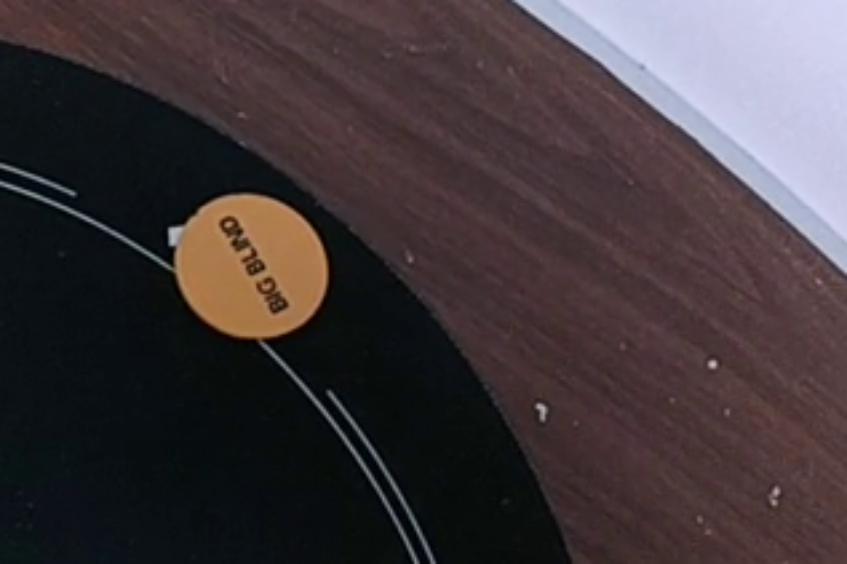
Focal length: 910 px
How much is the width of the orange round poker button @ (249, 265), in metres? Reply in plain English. In reality, the orange round poker button @ (249, 265) is 0.048 meters wide.
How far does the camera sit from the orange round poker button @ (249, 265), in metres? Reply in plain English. The orange round poker button @ (249, 265) is at a depth of 0.280 meters.
